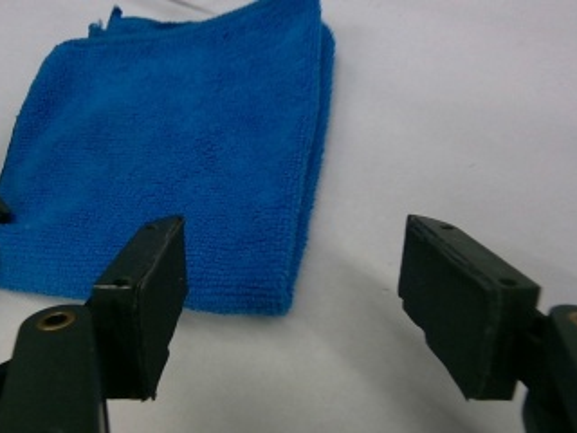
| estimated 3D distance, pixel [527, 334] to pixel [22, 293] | 17.8 centimetres. |
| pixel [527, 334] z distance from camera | 7.0 centimetres. |
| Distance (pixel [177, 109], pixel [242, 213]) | 7.2 centimetres. |
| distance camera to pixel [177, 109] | 18.2 centimetres. |
